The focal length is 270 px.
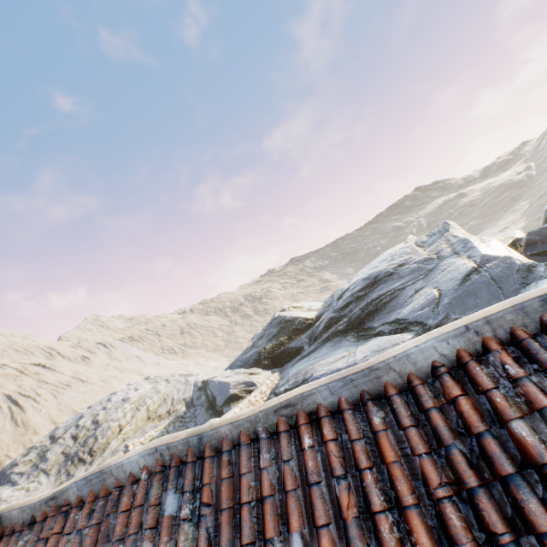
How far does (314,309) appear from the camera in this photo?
1103 inches

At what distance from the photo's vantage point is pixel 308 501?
6.11 ft

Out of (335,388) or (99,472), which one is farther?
(99,472)

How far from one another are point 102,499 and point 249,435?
1.72m

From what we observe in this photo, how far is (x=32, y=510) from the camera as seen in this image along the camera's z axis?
306 centimetres

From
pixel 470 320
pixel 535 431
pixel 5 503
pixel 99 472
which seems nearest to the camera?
pixel 535 431

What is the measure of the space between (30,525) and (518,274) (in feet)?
53.0

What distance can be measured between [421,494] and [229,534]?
53.3 inches

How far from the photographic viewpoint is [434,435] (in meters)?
1.76

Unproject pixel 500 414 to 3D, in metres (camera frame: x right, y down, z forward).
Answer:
(1.36, 0.85, 1.64)

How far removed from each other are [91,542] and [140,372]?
81.0 meters

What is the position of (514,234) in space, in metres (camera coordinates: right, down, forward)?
(14.65, -2.36, 16.59)

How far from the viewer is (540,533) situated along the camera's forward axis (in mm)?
1296

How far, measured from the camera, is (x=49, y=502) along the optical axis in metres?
2.99

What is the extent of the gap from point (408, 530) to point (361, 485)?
12.2 inches

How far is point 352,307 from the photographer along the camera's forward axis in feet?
60.5

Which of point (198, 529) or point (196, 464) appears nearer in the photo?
point (198, 529)

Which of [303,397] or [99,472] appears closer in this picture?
[303,397]

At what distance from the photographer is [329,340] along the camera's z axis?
18250 millimetres

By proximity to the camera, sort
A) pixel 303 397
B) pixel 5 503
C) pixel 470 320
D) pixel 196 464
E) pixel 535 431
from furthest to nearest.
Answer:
pixel 5 503, pixel 196 464, pixel 303 397, pixel 470 320, pixel 535 431

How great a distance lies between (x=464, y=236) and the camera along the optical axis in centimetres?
1572

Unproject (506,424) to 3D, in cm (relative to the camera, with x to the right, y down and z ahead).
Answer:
(137, 88, 160)

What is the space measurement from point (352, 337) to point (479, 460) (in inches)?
616
